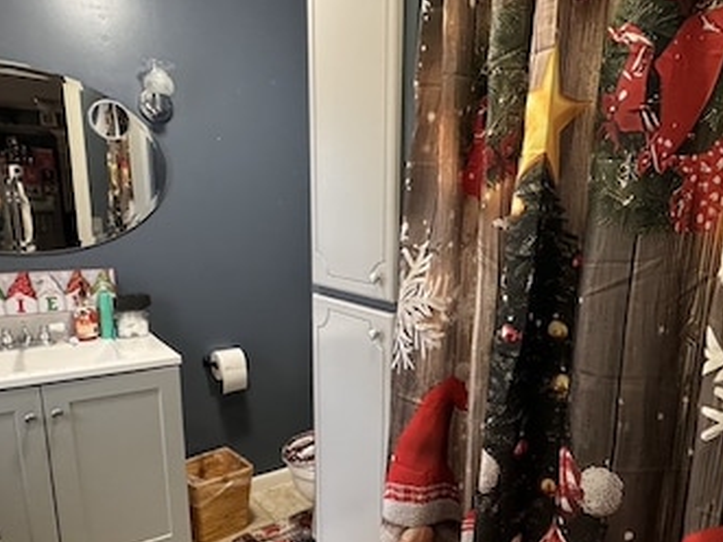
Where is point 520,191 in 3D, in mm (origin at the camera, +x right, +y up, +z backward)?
(295, 139, -1015)

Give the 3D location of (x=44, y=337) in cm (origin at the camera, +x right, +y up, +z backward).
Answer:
(-117, -27, -229)

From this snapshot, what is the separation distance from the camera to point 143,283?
2.49m

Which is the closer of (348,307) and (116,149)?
(348,307)

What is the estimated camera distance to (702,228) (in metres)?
0.82

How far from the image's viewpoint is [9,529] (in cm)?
183

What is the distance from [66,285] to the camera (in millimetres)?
2352

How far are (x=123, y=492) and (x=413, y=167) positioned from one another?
153 centimetres

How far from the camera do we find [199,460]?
2.59 metres

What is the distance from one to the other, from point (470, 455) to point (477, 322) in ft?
0.97

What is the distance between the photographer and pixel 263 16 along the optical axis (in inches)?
104

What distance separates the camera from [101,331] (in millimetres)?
2329

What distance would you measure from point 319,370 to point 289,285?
113 cm

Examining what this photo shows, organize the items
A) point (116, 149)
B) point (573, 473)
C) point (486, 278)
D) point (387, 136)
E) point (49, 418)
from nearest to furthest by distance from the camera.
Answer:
point (573, 473), point (486, 278), point (387, 136), point (49, 418), point (116, 149)

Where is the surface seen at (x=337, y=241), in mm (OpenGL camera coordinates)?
(-54, 73, -1633)

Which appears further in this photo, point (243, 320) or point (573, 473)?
point (243, 320)

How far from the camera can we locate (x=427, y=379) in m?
1.27

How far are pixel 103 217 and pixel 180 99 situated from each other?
57cm

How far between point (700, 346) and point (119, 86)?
227cm

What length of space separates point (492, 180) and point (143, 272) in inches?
70.6

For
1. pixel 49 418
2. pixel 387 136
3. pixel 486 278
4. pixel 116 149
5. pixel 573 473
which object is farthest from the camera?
pixel 116 149

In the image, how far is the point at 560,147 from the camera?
1001 mm

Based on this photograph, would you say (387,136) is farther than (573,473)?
Yes
